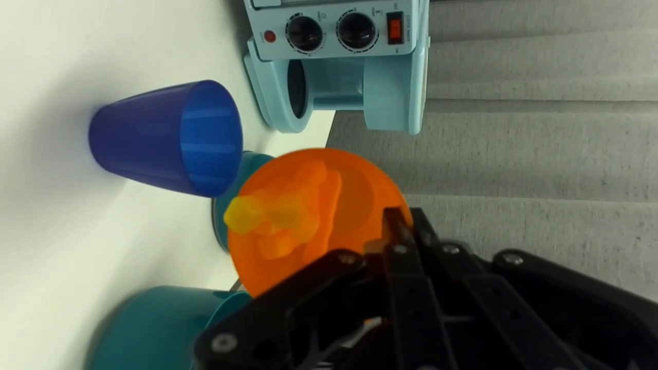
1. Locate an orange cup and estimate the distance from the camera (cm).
<355, 198>, 17.9 cm
